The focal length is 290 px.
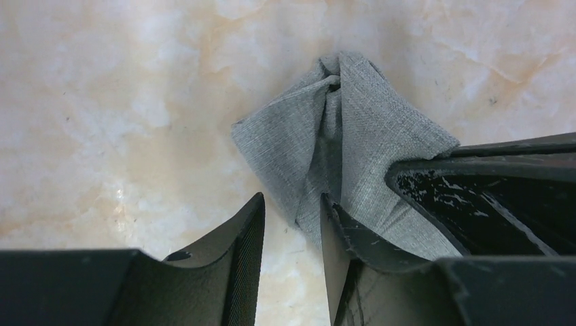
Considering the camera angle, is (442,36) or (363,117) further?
(442,36)

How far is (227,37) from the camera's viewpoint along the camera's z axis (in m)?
0.165

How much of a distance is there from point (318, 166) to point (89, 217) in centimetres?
13.2

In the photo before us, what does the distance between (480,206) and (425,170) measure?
0.022m

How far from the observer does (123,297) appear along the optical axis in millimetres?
32

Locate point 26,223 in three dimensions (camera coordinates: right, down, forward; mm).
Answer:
(-144, 32, 157)

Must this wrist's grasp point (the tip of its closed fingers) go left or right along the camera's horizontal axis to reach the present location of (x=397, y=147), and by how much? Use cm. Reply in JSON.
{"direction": "right", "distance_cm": 4.3}

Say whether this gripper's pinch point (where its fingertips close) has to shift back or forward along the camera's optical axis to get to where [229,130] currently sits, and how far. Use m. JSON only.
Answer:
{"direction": "forward", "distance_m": 0.021}

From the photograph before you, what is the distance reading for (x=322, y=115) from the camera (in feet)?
0.515

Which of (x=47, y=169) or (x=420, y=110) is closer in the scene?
(x=47, y=169)

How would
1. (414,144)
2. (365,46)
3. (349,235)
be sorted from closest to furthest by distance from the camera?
(349,235) < (414,144) < (365,46)

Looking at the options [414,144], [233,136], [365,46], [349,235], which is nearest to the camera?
[349,235]

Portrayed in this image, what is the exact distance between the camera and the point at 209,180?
171 mm

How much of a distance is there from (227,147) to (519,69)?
0.203m

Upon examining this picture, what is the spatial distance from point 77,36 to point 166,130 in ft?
0.213

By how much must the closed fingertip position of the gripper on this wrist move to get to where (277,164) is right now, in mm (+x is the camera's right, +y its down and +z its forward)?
(-8, -18, 6)

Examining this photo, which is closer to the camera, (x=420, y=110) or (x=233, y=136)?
(x=233, y=136)

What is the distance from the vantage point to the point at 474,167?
0.325ft

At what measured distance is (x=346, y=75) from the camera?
5.44 inches

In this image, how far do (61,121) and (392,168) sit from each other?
0.170 meters

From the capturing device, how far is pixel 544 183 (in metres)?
0.085

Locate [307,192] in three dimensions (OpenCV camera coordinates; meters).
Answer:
(0.008, 0.017, 0.167)

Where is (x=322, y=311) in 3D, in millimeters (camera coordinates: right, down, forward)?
(19, 98, 192)

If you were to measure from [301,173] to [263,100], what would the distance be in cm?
5.0

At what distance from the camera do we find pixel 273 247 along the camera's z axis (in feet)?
0.597

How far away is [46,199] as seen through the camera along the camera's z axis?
0.516 feet

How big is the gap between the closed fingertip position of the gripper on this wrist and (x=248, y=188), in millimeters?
37
